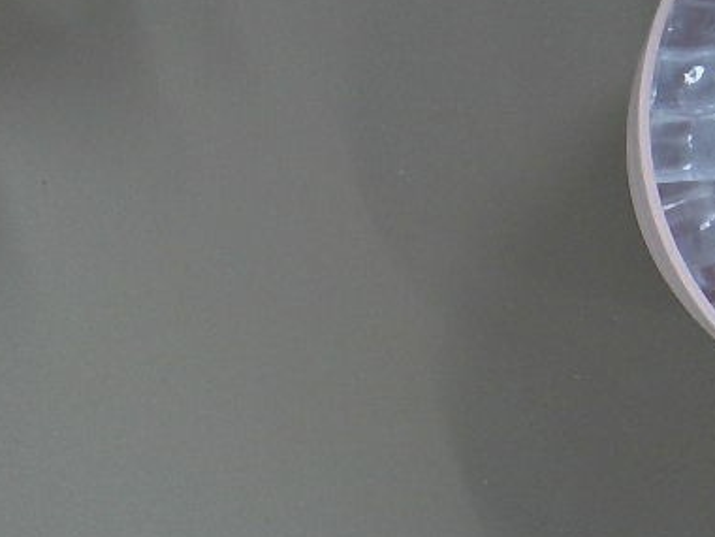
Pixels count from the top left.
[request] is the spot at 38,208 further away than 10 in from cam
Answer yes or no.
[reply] Yes.
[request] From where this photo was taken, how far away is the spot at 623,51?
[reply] Close to 38 cm.
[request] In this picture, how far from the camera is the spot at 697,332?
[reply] Somewhere near 38 cm.
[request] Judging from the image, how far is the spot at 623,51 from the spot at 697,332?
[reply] About 12 cm apart.
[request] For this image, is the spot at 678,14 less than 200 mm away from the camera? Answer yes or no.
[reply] No.
